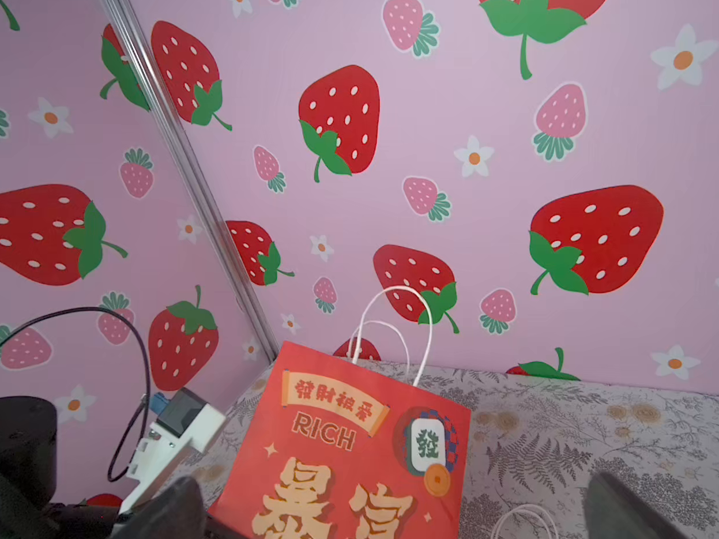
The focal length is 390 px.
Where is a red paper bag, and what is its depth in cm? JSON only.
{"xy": [346, 479], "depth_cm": 33.6}
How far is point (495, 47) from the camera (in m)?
0.537
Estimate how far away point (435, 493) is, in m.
0.350
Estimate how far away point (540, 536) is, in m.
0.514
